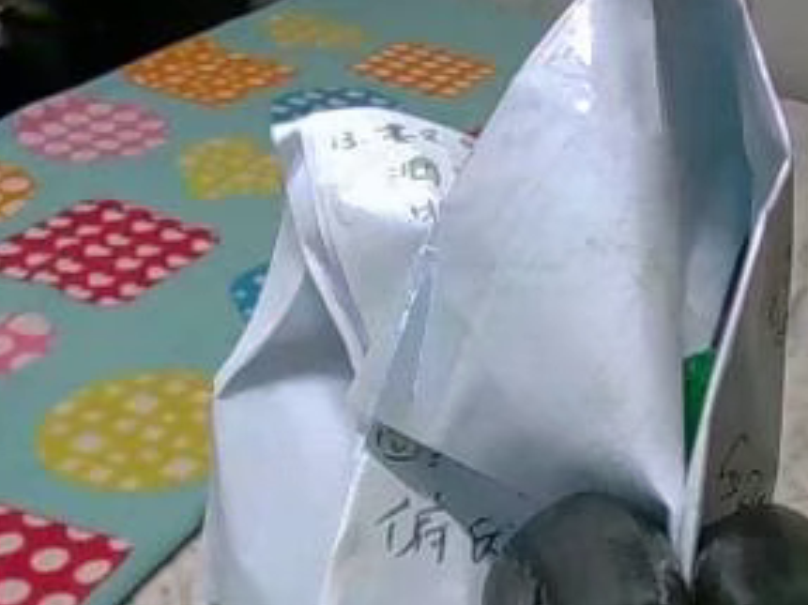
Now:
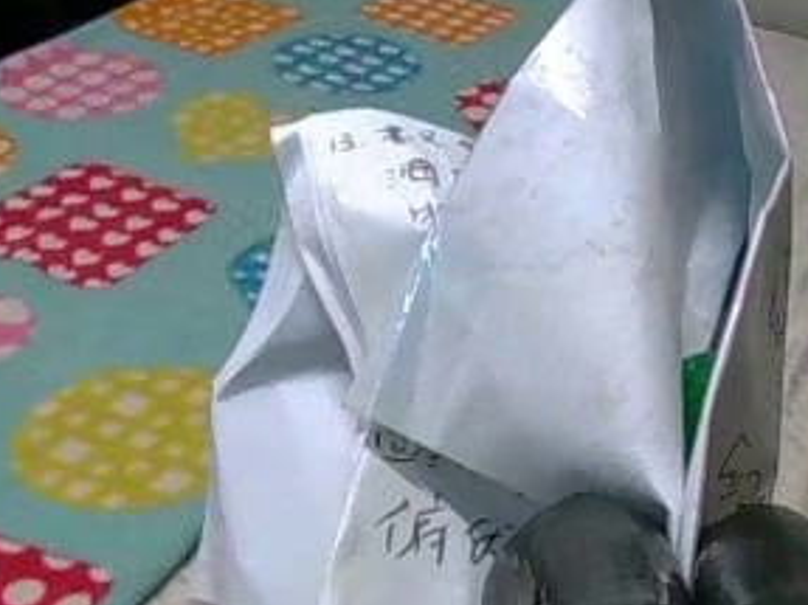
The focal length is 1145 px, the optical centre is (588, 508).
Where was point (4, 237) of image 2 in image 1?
[25, 262]
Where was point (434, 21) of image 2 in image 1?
[420, 76]
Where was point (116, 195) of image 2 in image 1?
[127, 226]
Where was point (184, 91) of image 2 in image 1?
[188, 137]
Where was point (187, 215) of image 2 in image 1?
[193, 243]
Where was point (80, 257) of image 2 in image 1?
[95, 279]
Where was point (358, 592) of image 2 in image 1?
moved
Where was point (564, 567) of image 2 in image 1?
on the gripper
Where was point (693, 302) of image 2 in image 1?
moved
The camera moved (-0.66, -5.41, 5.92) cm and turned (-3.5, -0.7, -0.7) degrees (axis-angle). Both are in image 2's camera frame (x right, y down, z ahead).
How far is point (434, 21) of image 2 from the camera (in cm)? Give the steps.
Same point in image 1: (420, 76)
Lens distortion: small
With the camera's turn undone = (420, 76) rotated by (3.5, 0.7, 0.7) degrees = (436, -7)
Shift in y = -7 - 21 = -28 px
Pixels from centre = -7 - 508 = -515 px
Depth = (focal length * move down - pixels from centre * move ahead) / shift = (1145 * (-5.41) - (-515) * 5.92) / (-28) = (-6194.45 - (-3048.8)) / (-28) = -3145.65 / (-28) = 112.3 cm
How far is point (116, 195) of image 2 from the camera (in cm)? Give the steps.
Same point in image 1: (127, 226)
Lens distortion: small
With the camera's turn undone = (127, 226) rotated by (3.5, 0.7, 0.7) degrees = (139, 147)
Shift in y = 147 - 195 = -48 px
Pixels from centre = 147 - 508 = -361 px
Depth = (focal length * move down - pixels from centre * move ahead) / shift = (1145 * (-5.41) - (-361) * 5.92) / (-48) = (-6194.45 - (-2137.12)) / (-48) = -4057.33 / (-48) = 84.5 cm
